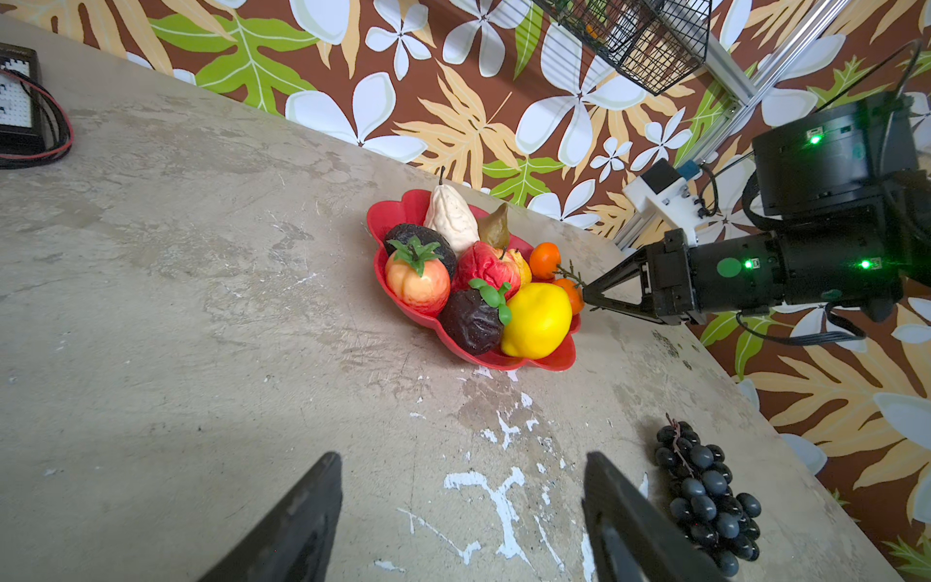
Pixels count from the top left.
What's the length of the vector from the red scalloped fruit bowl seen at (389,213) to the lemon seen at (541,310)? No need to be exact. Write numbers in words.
Seven inches.
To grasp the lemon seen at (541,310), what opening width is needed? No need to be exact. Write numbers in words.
Two inches.
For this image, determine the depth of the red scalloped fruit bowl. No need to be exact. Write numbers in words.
Fourteen inches.
